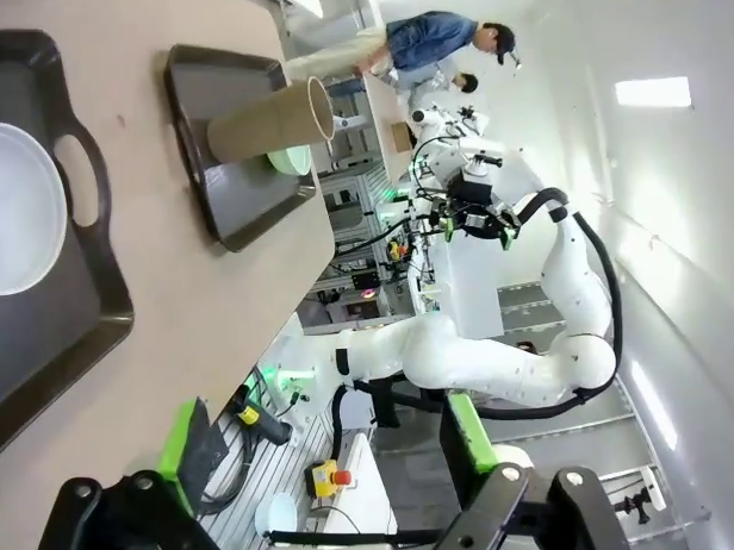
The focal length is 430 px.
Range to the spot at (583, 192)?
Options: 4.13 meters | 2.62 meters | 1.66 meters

4.13 meters

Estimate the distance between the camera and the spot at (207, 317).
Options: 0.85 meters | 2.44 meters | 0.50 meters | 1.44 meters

0.50 meters

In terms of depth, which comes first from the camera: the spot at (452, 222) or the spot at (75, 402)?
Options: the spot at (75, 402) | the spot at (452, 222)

the spot at (75, 402)

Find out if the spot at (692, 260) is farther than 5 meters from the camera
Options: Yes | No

No

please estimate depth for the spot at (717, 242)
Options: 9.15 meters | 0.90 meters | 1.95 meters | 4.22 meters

1.95 meters

